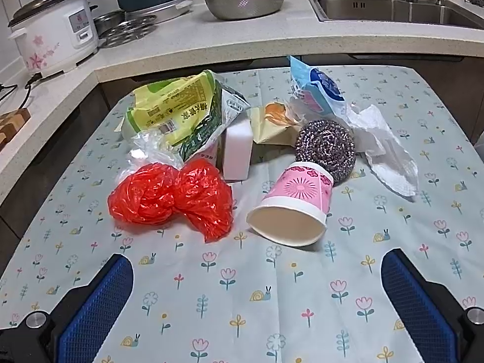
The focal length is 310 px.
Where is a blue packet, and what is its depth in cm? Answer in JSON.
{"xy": [315, 87], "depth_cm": 36.2}
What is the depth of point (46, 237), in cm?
36.0
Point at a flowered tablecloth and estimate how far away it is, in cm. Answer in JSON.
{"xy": [254, 338], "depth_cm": 23.6}
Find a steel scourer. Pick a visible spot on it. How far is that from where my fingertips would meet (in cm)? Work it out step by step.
Where the fingertips would meet: pixel (254, 243), depth ≈ 13.1 cm
Steel scourer: pixel (325, 142), depth ≈ 34.9 cm
Ahead = object depth − fingertip depth = 34.9 − 13.1 = 21.8 cm
Right of the fingertips ≈ 8.2 cm
Down from the fingertips ≈ -5.9 cm
Straight-line distance = √(ahead² + right² + down²) = √(21.8² + 8.2² + (-5.9)²) = 24.0 cm
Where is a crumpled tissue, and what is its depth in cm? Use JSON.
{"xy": [382, 152], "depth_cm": 36.2}
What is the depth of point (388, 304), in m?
0.237
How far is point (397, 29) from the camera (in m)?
0.602
